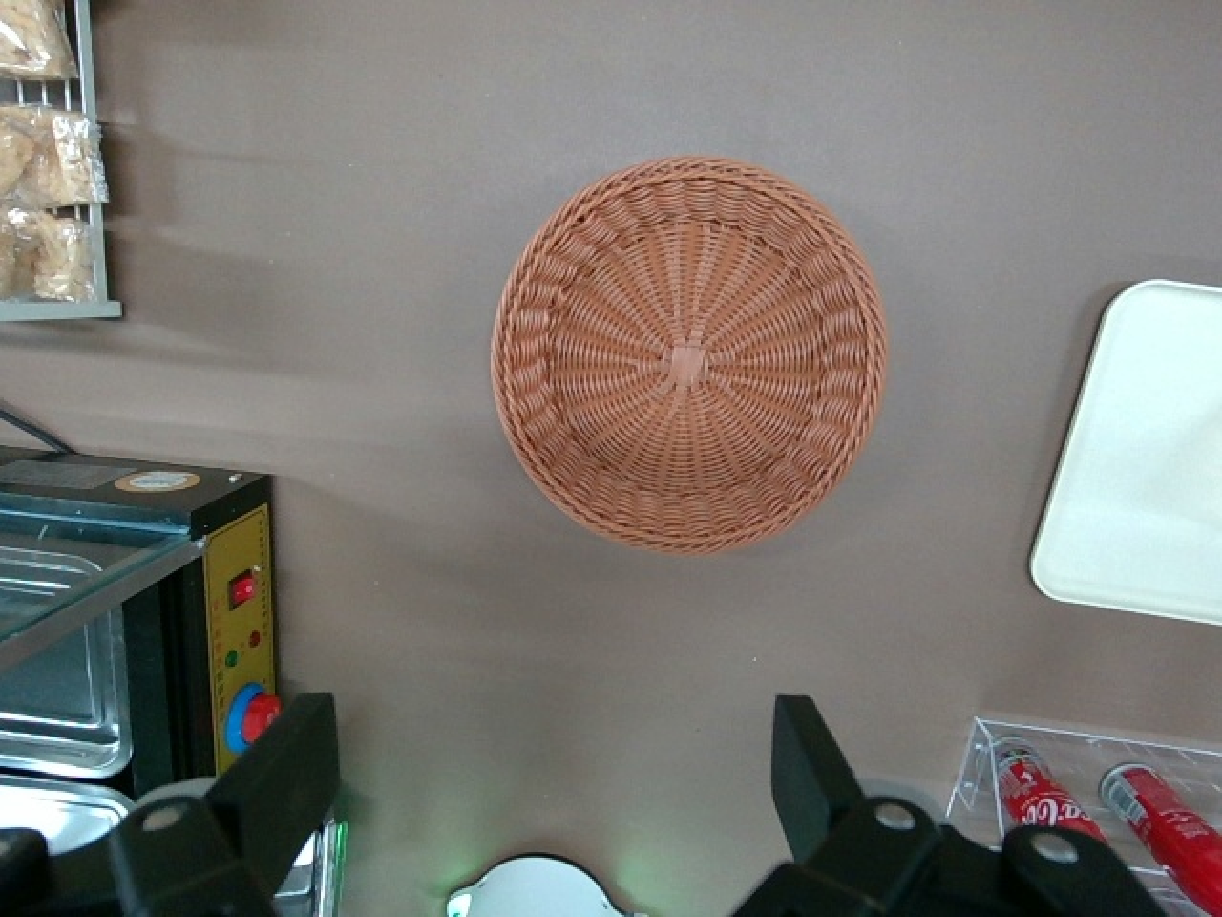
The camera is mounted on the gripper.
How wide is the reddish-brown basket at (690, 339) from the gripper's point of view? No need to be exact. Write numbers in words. twenty-nine centimetres
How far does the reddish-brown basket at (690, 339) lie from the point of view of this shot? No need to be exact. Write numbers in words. fifty-nine centimetres
